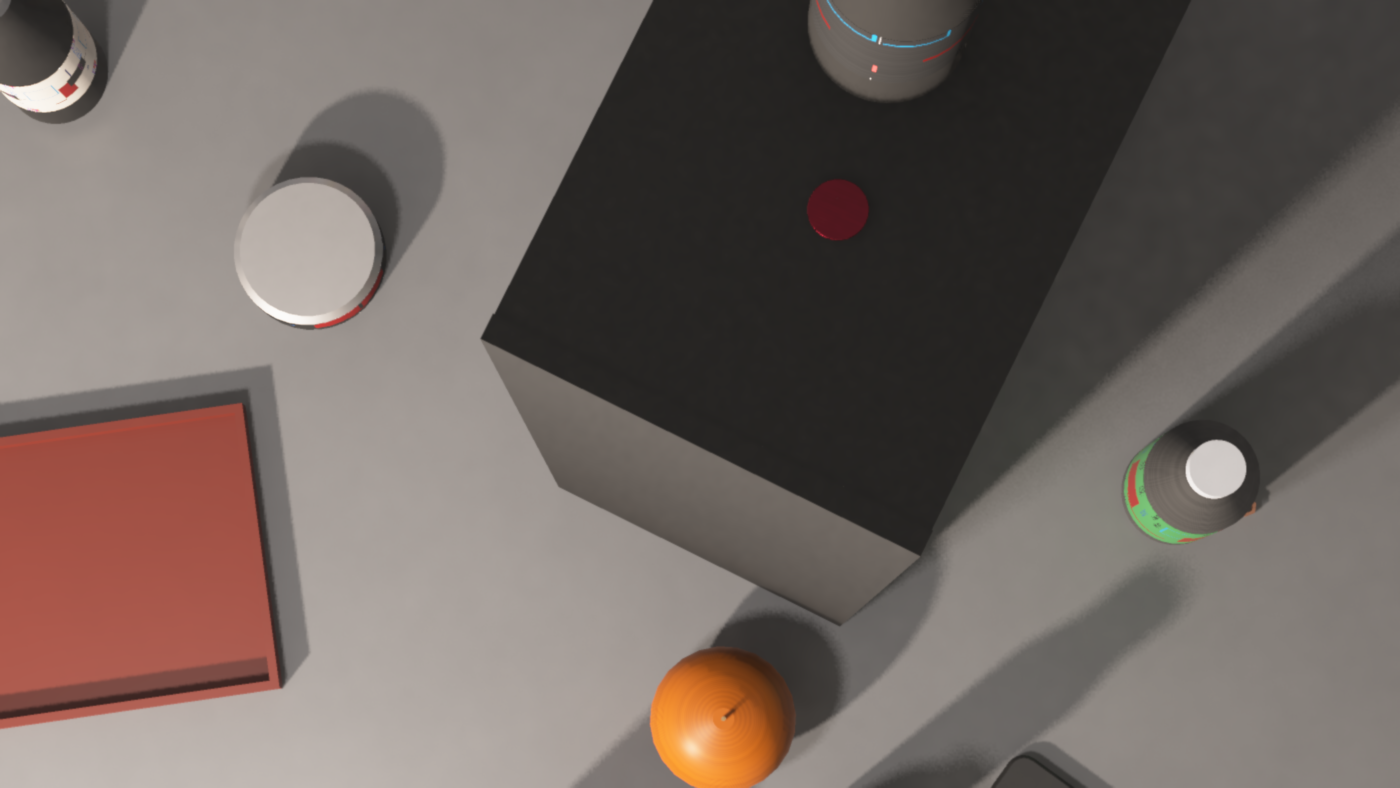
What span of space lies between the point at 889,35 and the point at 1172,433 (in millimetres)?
763

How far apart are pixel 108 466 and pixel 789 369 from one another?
822 mm

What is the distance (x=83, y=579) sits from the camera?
2.021 metres

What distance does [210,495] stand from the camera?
2026 millimetres

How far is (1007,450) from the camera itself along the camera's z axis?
203.2 cm

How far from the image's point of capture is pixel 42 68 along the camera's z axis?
6.280 ft

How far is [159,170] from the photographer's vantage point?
6.720ft

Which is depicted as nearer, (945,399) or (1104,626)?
(945,399)

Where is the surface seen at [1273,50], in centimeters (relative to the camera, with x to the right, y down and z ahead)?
(33.5, -20.1, 205.6)

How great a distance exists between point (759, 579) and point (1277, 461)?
317 millimetres

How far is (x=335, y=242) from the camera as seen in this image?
6.590ft

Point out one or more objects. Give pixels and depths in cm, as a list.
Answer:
- bottle (1191, 482): 186.6 cm

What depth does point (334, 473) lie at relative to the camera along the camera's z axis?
6.662ft

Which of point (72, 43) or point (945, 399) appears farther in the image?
point (72, 43)

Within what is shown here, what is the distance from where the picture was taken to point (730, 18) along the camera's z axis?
1310mm

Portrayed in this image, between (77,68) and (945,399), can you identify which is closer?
(945,399)

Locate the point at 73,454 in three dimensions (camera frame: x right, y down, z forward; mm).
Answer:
(-361, 35, 2028)

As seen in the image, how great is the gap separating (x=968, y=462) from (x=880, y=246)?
2.430ft
